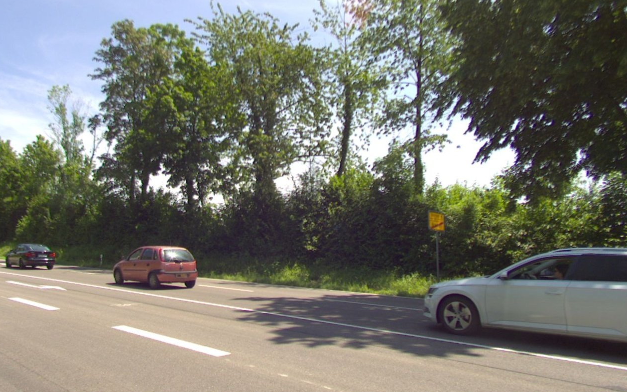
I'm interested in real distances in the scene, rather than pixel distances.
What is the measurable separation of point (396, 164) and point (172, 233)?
1819 centimetres

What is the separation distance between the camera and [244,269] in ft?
89.9

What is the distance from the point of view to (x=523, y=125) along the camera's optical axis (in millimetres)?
17070

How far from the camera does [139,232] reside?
119 ft

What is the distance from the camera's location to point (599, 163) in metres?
18.1

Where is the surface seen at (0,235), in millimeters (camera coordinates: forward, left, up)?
(61152, 41742, -4982)

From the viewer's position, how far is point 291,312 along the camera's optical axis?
11.1 metres

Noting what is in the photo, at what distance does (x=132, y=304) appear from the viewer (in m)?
11.7

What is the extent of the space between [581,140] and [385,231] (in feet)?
28.0

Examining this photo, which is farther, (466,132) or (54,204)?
(54,204)

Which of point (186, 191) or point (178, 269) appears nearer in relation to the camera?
point (178, 269)

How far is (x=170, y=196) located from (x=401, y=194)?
20429 mm

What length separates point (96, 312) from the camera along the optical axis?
10.2 metres

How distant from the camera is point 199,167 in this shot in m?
36.9

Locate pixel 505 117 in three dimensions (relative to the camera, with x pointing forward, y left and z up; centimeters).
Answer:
(1547, -544, 215)

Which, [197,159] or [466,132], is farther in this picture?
[197,159]

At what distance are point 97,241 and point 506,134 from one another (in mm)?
35664

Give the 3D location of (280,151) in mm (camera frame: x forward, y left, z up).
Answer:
(32008, 2173, 2769)

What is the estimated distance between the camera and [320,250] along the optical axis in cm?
2568

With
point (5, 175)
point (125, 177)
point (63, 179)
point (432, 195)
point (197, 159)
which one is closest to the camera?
point (432, 195)

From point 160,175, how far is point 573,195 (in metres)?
24.7

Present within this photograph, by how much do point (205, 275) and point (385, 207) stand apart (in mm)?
11687

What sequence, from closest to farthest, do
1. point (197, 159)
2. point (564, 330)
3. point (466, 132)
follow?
point (564, 330), point (466, 132), point (197, 159)
